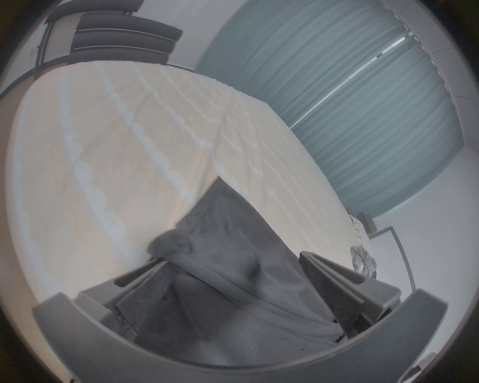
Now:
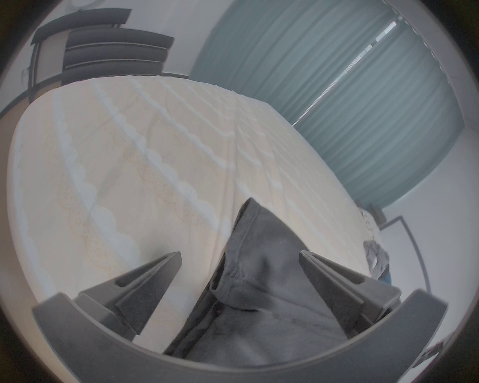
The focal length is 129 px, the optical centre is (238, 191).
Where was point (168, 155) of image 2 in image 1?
[150, 129]
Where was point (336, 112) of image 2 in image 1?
[335, 118]
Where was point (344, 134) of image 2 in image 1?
[340, 141]
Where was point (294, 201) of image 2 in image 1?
[274, 191]
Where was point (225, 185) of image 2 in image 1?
[200, 162]
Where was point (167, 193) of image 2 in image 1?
[142, 159]
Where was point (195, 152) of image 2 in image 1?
[177, 131]
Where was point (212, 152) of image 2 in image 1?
[194, 133]
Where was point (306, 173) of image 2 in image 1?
[295, 170]
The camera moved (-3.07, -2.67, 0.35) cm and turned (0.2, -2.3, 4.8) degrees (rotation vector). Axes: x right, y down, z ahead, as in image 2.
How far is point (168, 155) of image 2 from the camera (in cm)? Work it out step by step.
In image 1: (150, 129)
Lens distortion: too large to triangulate
Depth by eye ≈ 13.9 cm
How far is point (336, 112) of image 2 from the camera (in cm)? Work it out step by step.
In image 1: (335, 118)
Lens distortion: too large to triangulate
Depth by eye ≈ 106.5 cm
